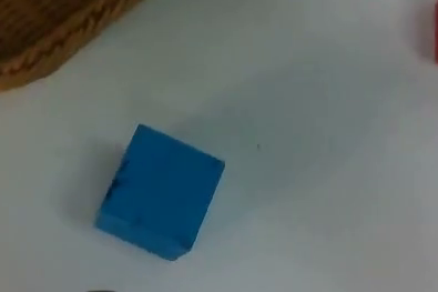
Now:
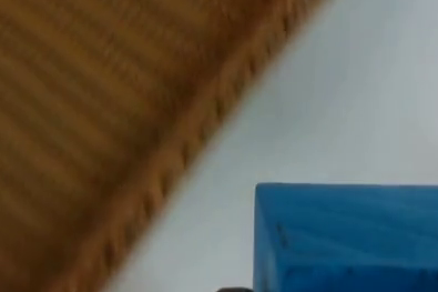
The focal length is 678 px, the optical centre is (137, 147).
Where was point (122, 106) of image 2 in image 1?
out of view
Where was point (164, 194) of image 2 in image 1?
out of view
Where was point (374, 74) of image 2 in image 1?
out of view
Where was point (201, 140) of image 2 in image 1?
out of view
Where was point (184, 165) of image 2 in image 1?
out of view
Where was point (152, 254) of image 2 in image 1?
[143, 40]
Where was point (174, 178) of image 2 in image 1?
out of view
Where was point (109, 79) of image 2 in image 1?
out of view
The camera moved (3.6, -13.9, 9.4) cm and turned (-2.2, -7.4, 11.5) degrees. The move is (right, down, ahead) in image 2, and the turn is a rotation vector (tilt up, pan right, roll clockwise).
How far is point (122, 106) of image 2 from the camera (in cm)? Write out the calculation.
Same point in image 1: out of view, so can't triangulate
Estimated depth ≈ 32.8 cm
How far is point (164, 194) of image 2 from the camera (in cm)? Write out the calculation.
Same point in image 1: out of view, so can't triangulate
Estimated depth ≈ 26.4 cm
